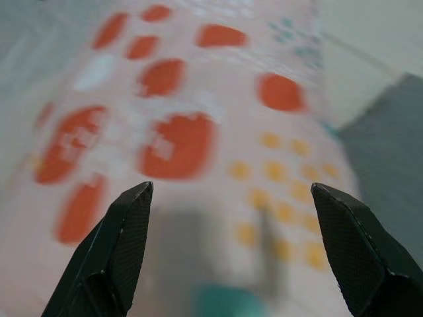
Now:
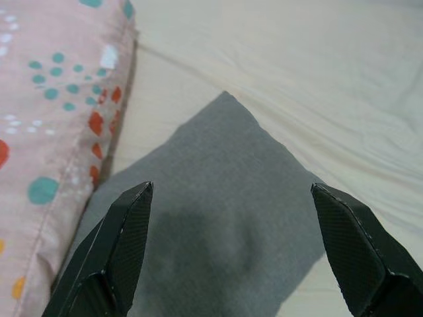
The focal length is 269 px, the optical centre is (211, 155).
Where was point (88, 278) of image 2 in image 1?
on the gripper
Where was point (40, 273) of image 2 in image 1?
hidden
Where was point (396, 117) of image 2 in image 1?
out of view
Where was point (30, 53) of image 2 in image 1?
[268, 15]
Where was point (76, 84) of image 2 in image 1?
[305, 47]
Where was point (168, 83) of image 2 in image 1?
[333, 63]
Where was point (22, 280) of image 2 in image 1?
hidden
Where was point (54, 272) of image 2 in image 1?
hidden
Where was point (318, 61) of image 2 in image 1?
out of view
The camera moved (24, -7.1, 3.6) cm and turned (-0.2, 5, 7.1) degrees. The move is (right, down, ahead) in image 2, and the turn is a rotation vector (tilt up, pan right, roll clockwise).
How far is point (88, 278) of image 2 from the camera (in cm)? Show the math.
Same point in image 1: it moves with the camera, so can't triangulate
Depth ≈ 6.5 cm
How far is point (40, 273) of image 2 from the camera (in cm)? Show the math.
Same point in image 1: hidden, so can't triangulate
Depth ≈ 21.2 cm
